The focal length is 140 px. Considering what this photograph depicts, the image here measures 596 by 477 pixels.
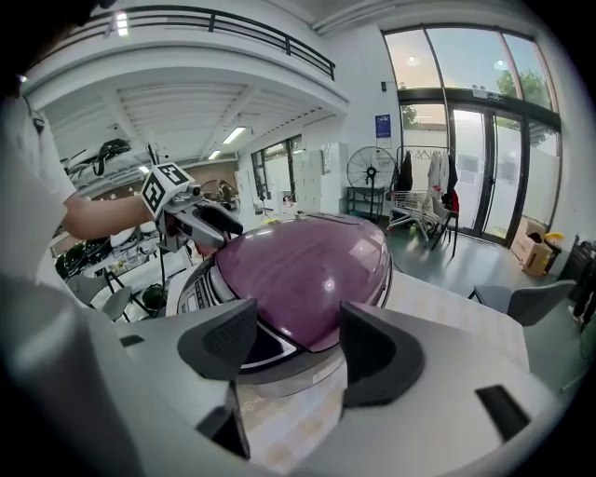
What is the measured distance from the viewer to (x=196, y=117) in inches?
80.71

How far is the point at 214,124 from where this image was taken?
2621mm

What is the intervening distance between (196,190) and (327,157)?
3.20 metres

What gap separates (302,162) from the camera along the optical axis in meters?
3.29

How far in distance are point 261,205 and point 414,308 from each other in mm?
5732

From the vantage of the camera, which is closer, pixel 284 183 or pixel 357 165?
pixel 357 165

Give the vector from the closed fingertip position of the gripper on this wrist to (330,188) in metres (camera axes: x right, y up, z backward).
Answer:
(0.694, 1.059, -2.886)

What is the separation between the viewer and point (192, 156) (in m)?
4.59

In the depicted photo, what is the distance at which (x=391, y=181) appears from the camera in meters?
2.35

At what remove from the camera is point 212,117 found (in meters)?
2.29

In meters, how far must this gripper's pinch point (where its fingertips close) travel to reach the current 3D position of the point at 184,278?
0.66

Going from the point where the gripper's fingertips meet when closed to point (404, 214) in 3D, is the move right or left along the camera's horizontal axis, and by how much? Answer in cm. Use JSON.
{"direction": "right", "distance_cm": 191.2}

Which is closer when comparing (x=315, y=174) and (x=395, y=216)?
(x=395, y=216)

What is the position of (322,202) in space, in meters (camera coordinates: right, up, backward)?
(0.557, 0.744, -3.250)

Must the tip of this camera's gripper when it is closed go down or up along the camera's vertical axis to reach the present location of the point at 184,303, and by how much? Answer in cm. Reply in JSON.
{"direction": "down", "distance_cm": 4.1}

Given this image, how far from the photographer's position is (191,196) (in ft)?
0.74

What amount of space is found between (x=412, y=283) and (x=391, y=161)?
2.79m

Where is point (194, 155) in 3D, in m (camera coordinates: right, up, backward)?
(-4.261, 3.215, -4.503)

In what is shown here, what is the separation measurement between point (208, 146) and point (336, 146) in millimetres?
3938

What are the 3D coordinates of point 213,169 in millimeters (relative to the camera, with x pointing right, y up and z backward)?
(-3785, 2889, -5378)

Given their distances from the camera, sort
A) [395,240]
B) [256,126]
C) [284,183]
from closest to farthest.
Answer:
1. [395,240]
2. [256,126]
3. [284,183]

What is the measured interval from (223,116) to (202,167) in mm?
3780

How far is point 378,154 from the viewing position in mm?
2336

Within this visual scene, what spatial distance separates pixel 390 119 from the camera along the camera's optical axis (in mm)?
1918

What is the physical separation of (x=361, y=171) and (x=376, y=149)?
21.43 inches

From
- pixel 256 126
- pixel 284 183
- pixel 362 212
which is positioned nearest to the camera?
pixel 362 212

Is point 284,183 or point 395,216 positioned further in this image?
point 284,183
